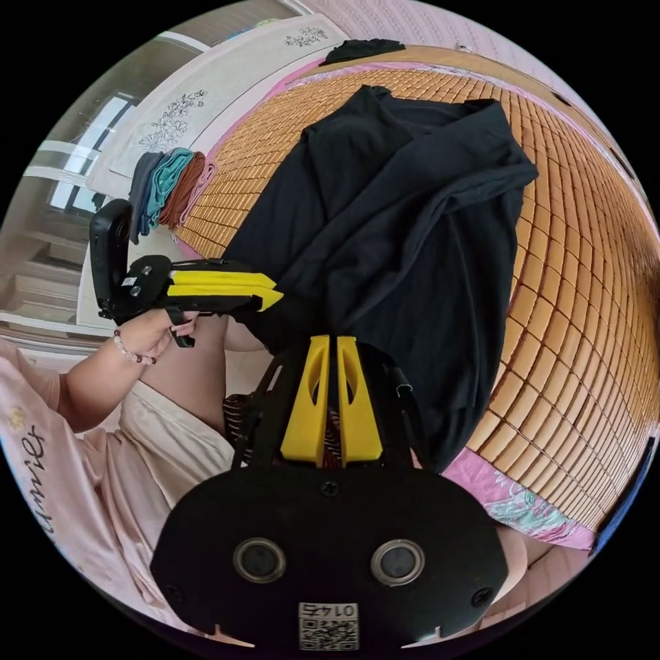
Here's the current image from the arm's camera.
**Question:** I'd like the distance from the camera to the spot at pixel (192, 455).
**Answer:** Approx. 0.200 m

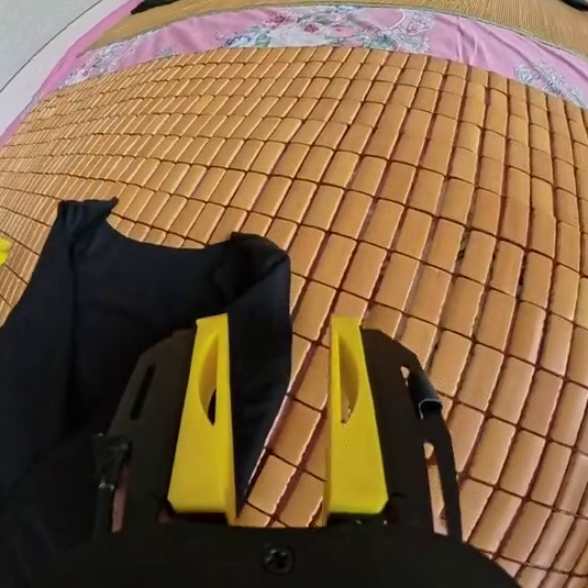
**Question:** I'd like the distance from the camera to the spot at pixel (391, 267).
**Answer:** Approx. 0.230 m

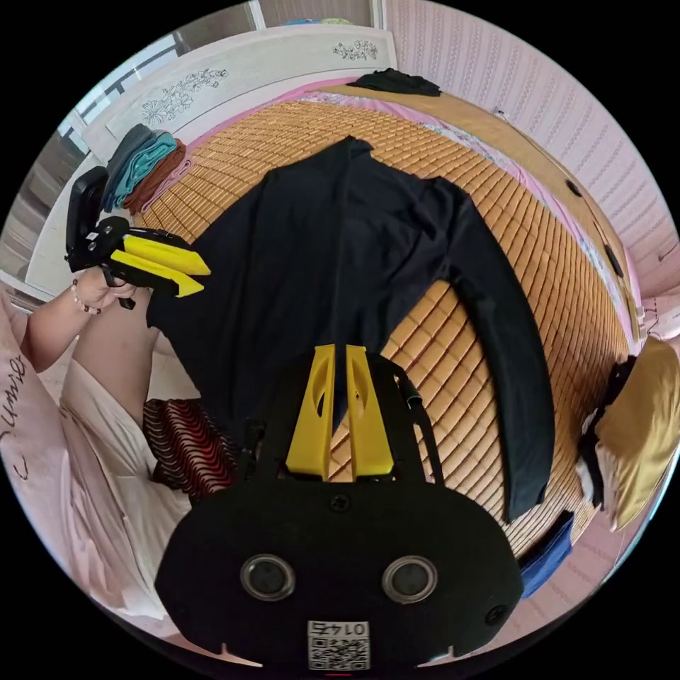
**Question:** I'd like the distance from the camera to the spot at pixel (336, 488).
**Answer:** Approx. 0.048 m

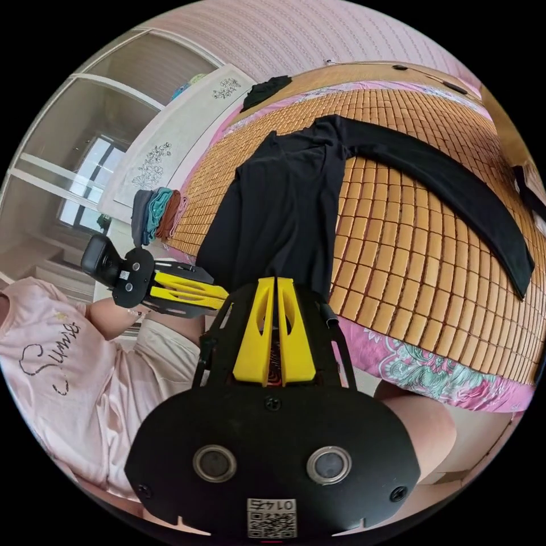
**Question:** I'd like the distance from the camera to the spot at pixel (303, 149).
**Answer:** Approx. 0.338 m

